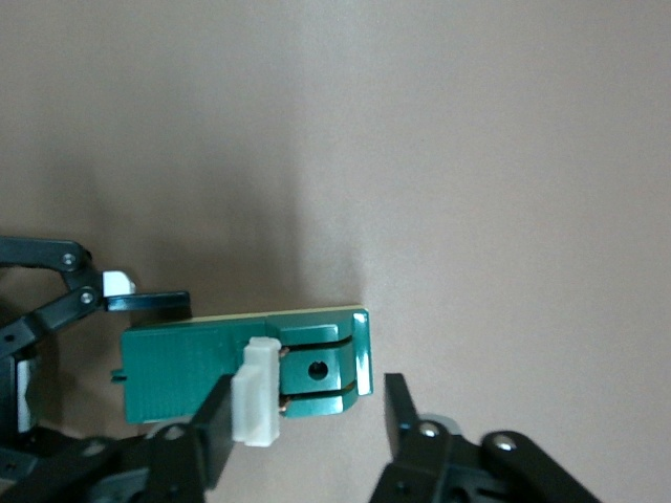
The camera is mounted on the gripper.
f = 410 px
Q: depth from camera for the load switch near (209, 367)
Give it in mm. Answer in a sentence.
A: The camera is 191 mm from the load switch near (209, 367).
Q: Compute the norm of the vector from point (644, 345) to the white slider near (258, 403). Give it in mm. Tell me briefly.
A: Roughly 246 mm in a straight line.
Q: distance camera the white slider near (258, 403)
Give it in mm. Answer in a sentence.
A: It's 146 mm away.
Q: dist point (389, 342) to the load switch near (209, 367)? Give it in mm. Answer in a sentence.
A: I get 99 mm.
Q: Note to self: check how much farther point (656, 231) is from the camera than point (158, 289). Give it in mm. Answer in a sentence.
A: That's about 37 mm.
